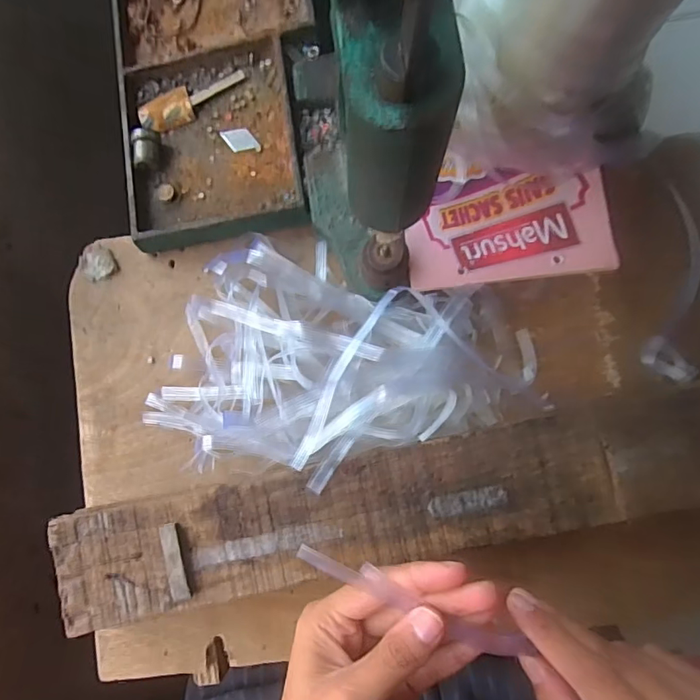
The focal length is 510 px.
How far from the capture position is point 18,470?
16.94 inches

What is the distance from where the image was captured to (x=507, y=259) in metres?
0.34

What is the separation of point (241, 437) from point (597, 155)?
0.935 ft

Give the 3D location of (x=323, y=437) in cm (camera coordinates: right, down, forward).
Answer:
(-1.8, 5.4, 30.7)

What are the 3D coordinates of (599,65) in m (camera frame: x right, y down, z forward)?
(0.136, -0.157, 0.323)

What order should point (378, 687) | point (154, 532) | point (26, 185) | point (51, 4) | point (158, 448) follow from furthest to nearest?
point (51, 4) > point (26, 185) > point (158, 448) > point (154, 532) > point (378, 687)

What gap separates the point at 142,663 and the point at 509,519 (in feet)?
0.86

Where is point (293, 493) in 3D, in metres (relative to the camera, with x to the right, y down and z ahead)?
(-0.036, 0.087, 0.298)

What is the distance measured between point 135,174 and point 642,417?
1.218 feet

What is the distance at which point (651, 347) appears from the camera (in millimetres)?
371

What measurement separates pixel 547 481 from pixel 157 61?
0.41 metres

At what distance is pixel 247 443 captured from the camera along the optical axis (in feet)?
1.04

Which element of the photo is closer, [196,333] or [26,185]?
[196,333]

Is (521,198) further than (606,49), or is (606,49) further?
(521,198)

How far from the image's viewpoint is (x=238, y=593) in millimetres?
287

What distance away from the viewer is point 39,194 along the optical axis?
0.52 metres

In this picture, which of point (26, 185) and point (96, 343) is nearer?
point (96, 343)

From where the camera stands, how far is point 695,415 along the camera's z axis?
31.9 centimetres

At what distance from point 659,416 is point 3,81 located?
0.64 metres

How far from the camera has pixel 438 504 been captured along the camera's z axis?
30.3cm

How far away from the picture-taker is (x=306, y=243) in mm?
386

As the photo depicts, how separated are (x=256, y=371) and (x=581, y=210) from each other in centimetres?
23.0

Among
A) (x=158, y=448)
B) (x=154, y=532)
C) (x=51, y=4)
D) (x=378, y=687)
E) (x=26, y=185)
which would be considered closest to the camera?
(x=378, y=687)
